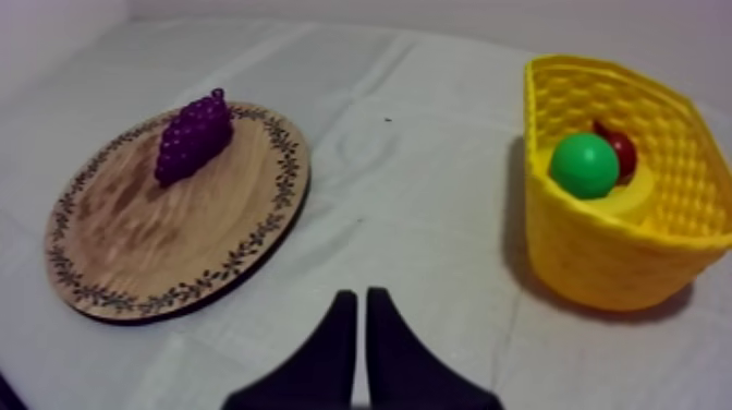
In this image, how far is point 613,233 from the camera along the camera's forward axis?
8.45 inches

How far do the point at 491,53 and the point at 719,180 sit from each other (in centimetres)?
39.1

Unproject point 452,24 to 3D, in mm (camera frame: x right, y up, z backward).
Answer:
(117, 287, -616)

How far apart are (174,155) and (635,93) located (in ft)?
1.529

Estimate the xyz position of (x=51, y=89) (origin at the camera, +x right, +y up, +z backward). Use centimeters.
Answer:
(-64.4, 23.1, -62.9)

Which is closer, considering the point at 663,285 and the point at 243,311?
the point at 663,285

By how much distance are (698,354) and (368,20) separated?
65.1cm

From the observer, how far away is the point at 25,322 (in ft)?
0.955

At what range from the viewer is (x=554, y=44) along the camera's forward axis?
0.572m

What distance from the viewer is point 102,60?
68.2 centimetres

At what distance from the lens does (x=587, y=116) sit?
386mm

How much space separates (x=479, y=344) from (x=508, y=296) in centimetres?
4.7

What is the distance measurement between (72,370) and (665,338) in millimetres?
476

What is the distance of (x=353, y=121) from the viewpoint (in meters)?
0.466

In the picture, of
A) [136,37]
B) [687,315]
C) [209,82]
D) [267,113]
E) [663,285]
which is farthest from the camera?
[136,37]

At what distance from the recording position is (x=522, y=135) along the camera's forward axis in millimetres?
438

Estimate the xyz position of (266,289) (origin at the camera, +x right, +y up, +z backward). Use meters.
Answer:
(-0.087, -0.064, -0.318)

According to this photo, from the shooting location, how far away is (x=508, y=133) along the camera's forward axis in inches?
17.35

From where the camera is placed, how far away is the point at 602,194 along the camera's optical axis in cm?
33.1

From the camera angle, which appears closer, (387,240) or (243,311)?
(243,311)

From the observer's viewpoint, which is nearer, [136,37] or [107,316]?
[107,316]

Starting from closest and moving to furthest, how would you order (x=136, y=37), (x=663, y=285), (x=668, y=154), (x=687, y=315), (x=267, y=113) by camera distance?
(x=663, y=285)
(x=687, y=315)
(x=668, y=154)
(x=267, y=113)
(x=136, y=37)

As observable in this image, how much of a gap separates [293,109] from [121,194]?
0.736ft
